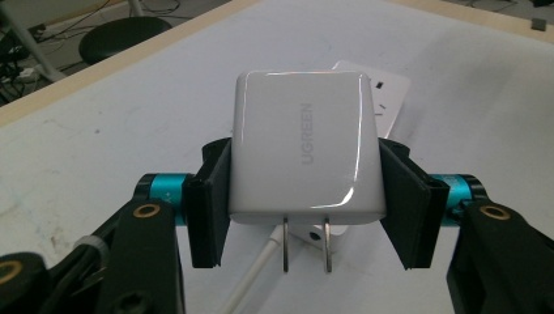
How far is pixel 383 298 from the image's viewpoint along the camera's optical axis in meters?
0.195

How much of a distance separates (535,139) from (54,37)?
244.1 cm

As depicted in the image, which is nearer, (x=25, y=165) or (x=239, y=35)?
(x=25, y=165)

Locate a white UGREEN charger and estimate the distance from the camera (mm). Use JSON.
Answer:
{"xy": [305, 151], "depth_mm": 85}

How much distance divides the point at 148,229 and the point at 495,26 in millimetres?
594

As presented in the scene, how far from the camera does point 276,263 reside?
0.698ft

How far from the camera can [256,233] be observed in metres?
0.229

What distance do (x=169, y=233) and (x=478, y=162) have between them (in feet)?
0.995

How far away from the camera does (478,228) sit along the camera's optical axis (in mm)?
63

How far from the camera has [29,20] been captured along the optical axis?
1.346 m

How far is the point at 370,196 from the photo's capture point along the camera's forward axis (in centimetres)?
8.5

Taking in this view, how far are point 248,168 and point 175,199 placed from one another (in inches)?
0.90

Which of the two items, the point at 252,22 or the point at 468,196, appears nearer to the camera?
the point at 468,196

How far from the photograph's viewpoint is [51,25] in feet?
6.294

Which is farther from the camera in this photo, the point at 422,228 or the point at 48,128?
the point at 48,128

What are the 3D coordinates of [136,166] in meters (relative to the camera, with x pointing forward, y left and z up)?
(0.277, 0.138, -0.010)

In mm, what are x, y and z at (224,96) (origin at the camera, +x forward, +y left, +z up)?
(347, 65, 74)

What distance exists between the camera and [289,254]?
0.713ft
